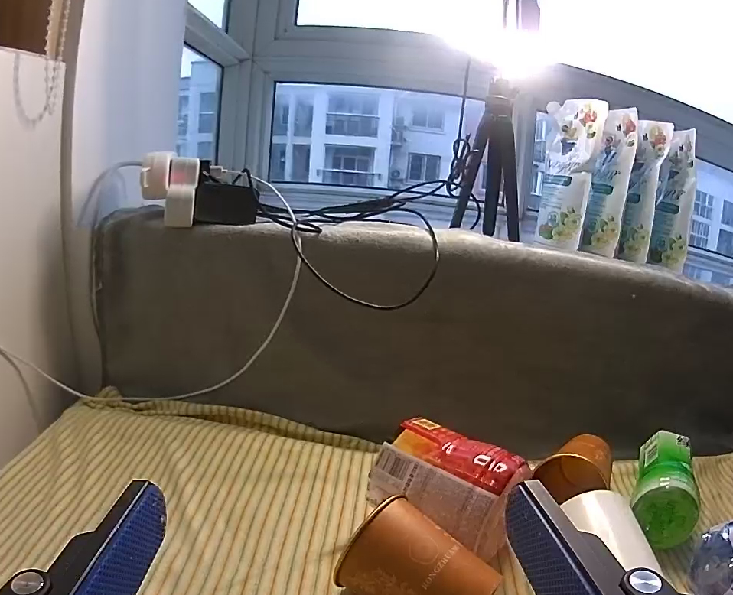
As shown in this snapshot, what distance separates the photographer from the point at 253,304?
1.498ft

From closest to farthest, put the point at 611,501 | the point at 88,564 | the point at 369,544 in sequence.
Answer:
the point at 88,564, the point at 369,544, the point at 611,501

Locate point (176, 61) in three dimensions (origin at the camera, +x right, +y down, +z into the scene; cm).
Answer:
(-30.3, -40.2, 66.8)

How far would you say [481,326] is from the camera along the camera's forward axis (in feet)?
1.497

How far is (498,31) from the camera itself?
488 millimetres

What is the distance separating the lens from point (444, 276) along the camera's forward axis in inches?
17.61

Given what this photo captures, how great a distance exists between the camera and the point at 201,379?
0.476m

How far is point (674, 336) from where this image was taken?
1.497ft

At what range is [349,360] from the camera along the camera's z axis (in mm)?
462

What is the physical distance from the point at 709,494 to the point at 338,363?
1.383 feet

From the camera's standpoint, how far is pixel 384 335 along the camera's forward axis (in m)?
0.457

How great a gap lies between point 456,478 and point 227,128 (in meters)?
1.056

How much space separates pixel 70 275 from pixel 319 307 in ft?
0.981

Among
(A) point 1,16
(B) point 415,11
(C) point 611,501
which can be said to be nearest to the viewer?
(C) point 611,501

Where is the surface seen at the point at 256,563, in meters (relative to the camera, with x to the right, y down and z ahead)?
(-0.073, 0.177, 0.274)

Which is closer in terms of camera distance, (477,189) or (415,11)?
(477,189)

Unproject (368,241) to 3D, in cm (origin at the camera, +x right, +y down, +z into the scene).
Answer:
(0.2, -5.4, 44.9)

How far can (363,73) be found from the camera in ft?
3.648

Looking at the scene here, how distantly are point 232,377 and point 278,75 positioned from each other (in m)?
0.925

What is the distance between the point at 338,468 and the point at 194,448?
0.435 ft

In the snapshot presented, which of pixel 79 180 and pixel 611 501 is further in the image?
pixel 79 180

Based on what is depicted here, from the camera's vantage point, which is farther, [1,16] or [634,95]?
[634,95]

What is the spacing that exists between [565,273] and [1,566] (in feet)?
1.804
